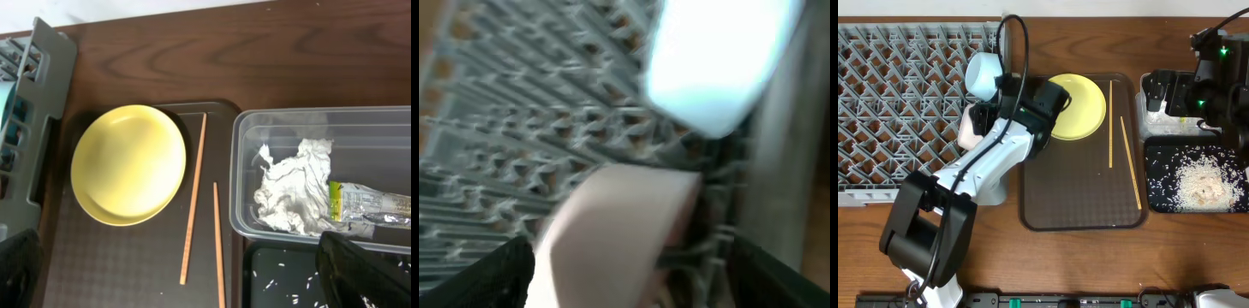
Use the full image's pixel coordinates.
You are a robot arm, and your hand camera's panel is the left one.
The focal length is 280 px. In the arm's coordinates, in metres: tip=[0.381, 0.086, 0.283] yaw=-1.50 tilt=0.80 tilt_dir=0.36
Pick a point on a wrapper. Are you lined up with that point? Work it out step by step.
Wrapper: at (384, 205)
Going straight down, the gripper lands at: (238, 250)
Gap right in the picture ≈ 0.161 m
Gap up in the picture ≈ 0.048 m
Picture right, in the arm's axes = (cos(yaw), sin(yaw)) = (cos(-1.50), sin(-1.50)) = (0.071, -0.997)
Picture up, in the arm's axes = (-sin(yaw), cos(yaw)) = (0.997, 0.071)
Move = gap right · picture right + gap up · picture up = 0.161 · (0.071, -0.997) + 0.048 · (0.997, 0.071) = (0.059, -0.157) m
Goal = tip + move = (0.381, 0.086) + (0.059, -0.157) = (0.440, -0.071) m
Distance to move = √(0.059² + (-0.157)²) = 0.168 m
Lined up (within 0.02 m)? 0.168 ≥ 0.02, so no
